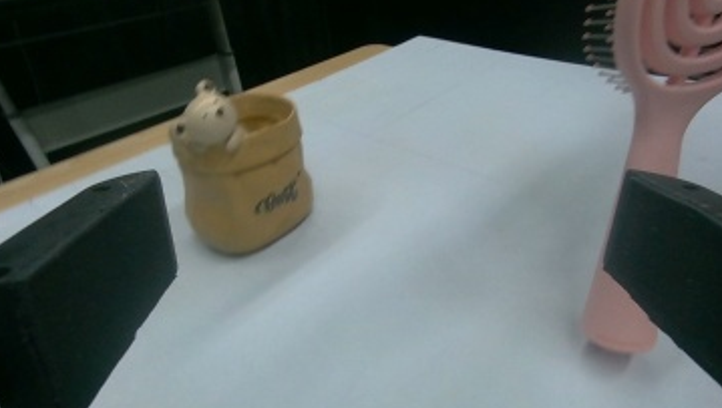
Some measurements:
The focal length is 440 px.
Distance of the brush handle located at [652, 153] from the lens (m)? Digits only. 0.163
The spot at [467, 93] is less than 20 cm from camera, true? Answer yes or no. no
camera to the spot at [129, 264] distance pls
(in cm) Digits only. 7.3
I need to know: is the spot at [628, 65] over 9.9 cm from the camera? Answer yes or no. yes
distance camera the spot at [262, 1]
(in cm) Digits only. 182.6
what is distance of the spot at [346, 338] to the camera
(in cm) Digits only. 22.1
